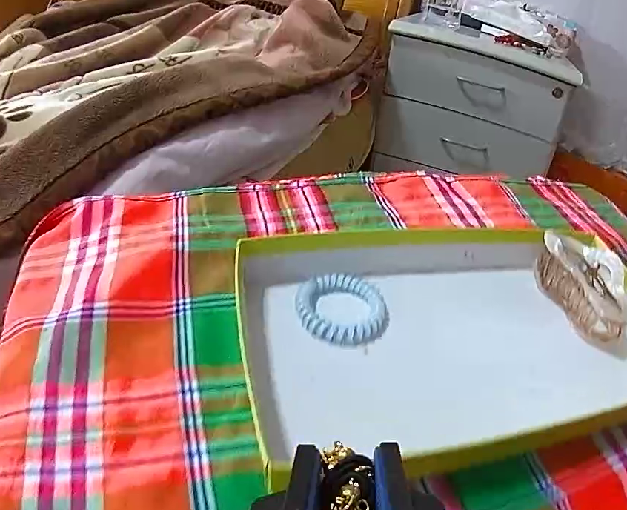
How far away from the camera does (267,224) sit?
1.092 feet

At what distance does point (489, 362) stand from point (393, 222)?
0.14 m

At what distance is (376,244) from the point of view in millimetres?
288

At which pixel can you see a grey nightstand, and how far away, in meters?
(474,97), 0.859 meters

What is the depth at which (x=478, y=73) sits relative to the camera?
83.1 cm

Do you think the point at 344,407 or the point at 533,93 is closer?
the point at 344,407

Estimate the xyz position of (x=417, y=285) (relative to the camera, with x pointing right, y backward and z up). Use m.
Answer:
(0.068, -0.291, -0.019)

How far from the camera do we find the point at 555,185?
0.45 m

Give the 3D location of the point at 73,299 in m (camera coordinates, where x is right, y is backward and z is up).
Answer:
(-0.150, -0.256, -0.022)

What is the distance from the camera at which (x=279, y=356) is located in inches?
9.34

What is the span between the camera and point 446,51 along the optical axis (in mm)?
829

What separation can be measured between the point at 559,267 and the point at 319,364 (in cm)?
17.7

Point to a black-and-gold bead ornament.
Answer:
(346, 490)

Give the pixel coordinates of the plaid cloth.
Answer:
(115,393)

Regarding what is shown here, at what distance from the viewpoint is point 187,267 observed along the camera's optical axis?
291mm

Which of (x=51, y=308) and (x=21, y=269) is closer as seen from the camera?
(x=51, y=308)

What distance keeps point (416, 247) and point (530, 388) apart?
116 mm

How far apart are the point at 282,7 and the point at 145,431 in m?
1.03

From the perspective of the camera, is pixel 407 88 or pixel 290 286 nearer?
pixel 290 286

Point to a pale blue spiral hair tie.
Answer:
(342, 308)

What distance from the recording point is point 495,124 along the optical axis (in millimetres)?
872
